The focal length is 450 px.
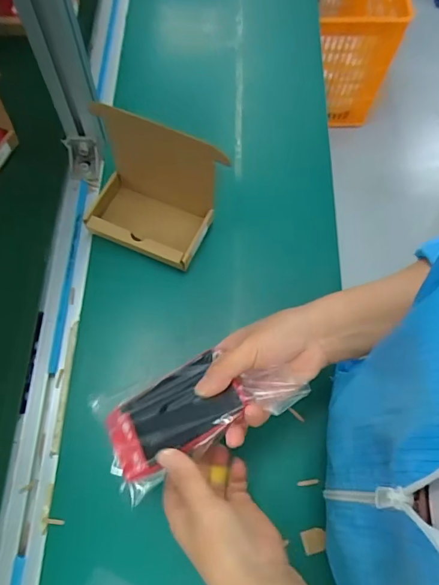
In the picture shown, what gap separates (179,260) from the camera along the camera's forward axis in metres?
0.506

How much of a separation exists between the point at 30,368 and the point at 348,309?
1.146 feet

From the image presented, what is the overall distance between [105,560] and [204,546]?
15.8 centimetres

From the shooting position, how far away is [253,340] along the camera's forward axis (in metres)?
0.350

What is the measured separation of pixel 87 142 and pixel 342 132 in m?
1.444

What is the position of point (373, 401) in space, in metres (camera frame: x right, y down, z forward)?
(0.096, 0.068, 0.278)

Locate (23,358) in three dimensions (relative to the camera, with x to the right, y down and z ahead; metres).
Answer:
(-0.217, 0.073, 0.496)

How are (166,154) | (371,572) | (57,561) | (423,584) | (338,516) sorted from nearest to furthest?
(423,584) → (371,572) → (338,516) → (57,561) → (166,154)

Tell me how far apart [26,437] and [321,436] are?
0.300 metres

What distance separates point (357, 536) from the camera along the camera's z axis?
28.6 centimetres

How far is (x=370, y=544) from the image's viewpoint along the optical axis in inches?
10.53

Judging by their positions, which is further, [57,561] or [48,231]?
[48,231]

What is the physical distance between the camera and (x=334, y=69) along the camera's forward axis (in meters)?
1.585

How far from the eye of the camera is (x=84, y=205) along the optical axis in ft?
1.851

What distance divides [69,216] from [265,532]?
1.365 ft

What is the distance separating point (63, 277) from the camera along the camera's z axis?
520 millimetres

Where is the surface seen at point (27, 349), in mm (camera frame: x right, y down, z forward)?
(-215, 63, 500)

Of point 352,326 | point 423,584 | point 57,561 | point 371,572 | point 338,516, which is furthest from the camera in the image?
point 57,561

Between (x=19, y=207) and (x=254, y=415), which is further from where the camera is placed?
(x=19, y=207)

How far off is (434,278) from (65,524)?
385 mm

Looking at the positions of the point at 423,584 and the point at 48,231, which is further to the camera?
the point at 48,231

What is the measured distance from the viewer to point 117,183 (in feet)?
1.845

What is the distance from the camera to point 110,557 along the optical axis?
1.335ft
